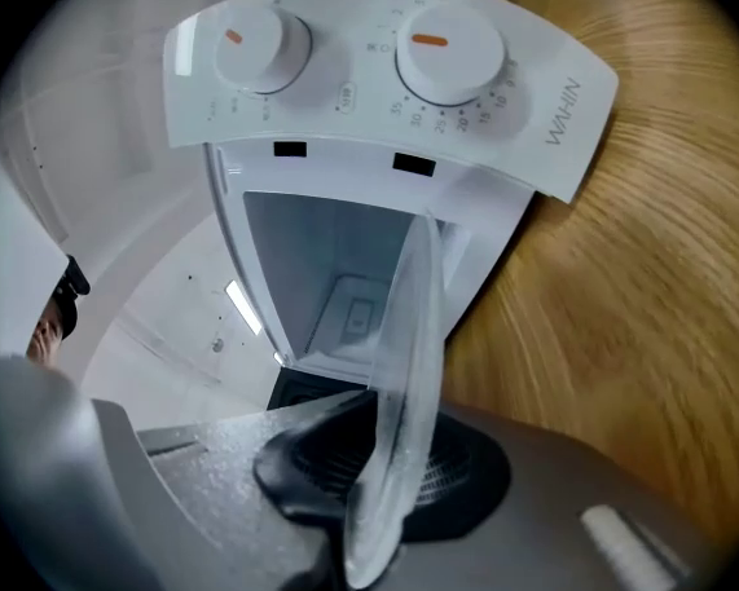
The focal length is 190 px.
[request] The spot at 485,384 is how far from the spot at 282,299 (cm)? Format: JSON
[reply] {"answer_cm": 25.9}
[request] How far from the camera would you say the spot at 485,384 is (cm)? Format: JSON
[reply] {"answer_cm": 15.5}
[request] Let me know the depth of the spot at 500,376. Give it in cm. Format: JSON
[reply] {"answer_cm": 13.8}
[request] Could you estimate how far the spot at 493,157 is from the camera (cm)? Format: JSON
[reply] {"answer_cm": 8.7}
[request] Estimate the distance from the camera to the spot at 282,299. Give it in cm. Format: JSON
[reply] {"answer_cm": 25.6}
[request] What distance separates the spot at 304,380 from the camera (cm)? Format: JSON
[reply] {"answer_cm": 32.9}
